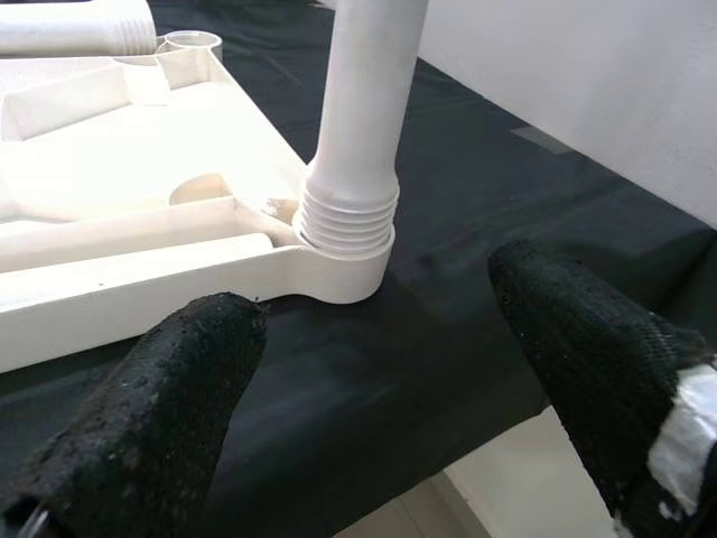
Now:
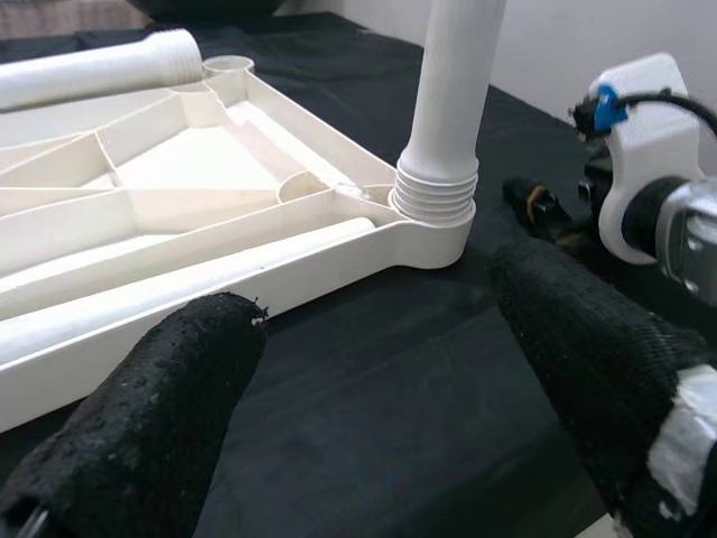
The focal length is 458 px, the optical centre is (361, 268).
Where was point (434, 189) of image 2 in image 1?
[340, 216]
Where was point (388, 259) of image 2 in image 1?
[285, 286]
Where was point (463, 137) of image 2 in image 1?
[378, 159]
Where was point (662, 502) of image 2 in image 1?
on the gripper
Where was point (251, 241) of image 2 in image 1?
[127, 246]
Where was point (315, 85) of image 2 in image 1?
[288, 74]
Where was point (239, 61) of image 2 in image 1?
[206, 37]
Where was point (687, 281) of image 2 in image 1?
hidden
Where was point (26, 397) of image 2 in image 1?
out of view
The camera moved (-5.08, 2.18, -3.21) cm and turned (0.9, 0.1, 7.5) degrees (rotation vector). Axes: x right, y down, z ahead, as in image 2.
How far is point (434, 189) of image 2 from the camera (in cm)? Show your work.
Match in image 1: (340, 216)
Lens distortion: small
With the camera's turn undone = (340, 216) rotated by (-0.9, -0.1, -7.5) degrees = (333, 226)
Disparity in x = 333 - 434 = -101 px
Pixels from centre = 333 - 361 = -28 px
Depth = (focal length · move right - pixels from centre · move ahead) / disparity = (458 · (-5.08) - (-28) · (-3.21)) / (-101) = (-2326.64 - 89.88) / (-101) = -2416.52 / (-101) = 23.9 cm
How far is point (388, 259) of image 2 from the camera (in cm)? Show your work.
Match in image 1: (285, 286)
Lens distortion: small
With the camera's turn undone = (285, 286) rotated by (-0.9, -0.1, -7.5) degrees = (288, 303)
Disparity in x = 288 - 388 = -100 px
Pixels from centre = 288 - 361 = -73 px
Depth = (focal length · move right - pixels from centre · move ahead) / disparity = (458 · (-5.08) - (-73) · (-3.21)) / (-100) = (-2326.64 - 234.33) / (-100) = -2560.97 / (-100) = 25.6 cm
